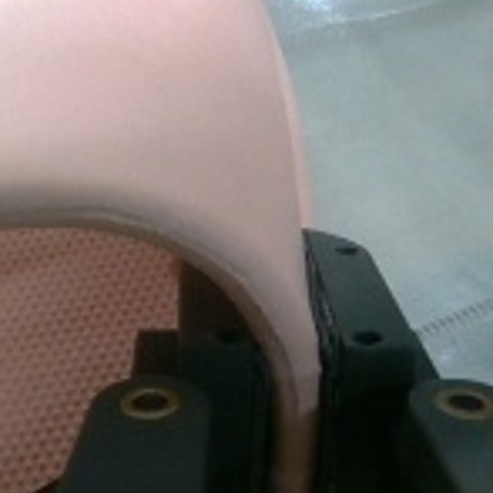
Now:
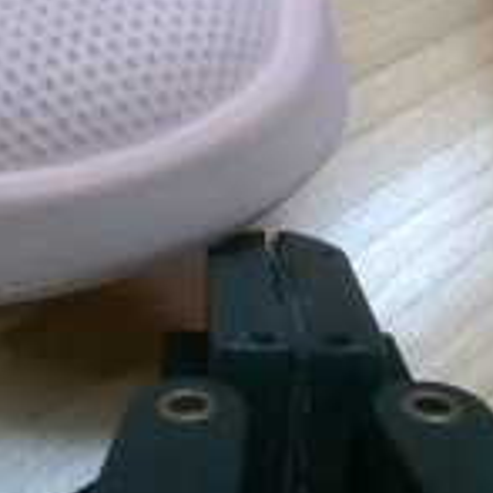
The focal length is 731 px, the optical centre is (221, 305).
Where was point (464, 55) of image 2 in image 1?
out of view
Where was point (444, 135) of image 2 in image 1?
out of view
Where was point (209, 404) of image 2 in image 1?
on the gripper
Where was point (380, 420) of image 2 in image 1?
on the gripper
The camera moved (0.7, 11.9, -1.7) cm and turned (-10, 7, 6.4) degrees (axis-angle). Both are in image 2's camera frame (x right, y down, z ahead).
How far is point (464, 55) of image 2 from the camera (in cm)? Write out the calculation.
Same point in image 1: out of view, so can't triangulate
Estimated depth ≈ 15.6 cm
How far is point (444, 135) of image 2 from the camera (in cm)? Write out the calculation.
Same point in image 1: out of view, so can't triangulate
Estimated depth ≈ 14.6 cm
